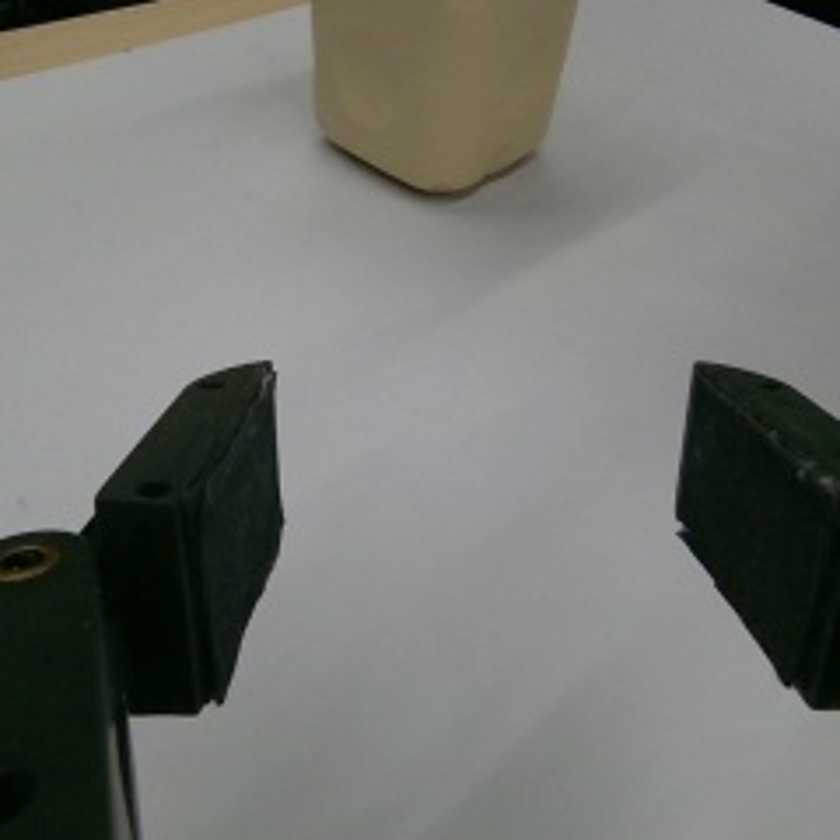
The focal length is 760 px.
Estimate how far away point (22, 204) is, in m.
0.281
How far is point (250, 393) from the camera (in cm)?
9.4
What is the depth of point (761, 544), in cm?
9.0
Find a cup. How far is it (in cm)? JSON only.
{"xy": [446, 89], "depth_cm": 27.0}
